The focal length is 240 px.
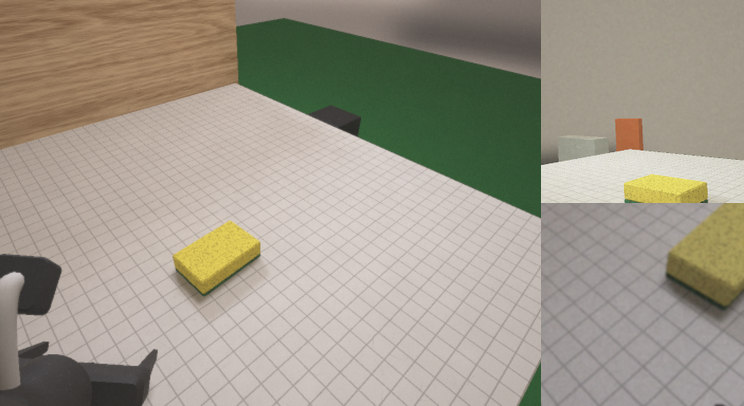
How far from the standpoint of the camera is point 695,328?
0.741 ft

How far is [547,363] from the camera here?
7.95 inches

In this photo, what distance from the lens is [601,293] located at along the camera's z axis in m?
0.252

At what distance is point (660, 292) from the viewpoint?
0.253 m
